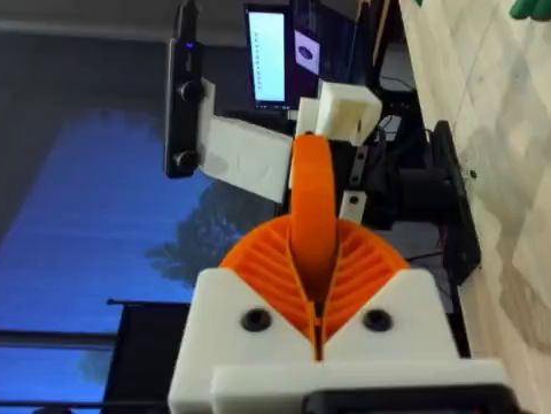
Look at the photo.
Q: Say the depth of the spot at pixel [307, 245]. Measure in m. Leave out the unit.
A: 0.171
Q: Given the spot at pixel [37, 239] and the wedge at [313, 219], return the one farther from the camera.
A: spot at pixel [37, 239]
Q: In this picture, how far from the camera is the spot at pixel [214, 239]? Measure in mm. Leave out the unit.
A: 2681
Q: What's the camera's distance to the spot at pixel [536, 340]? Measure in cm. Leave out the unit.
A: 31.1
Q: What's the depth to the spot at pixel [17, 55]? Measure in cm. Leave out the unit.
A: 349.6
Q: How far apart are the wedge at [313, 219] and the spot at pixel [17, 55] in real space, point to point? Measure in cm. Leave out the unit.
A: 410.1
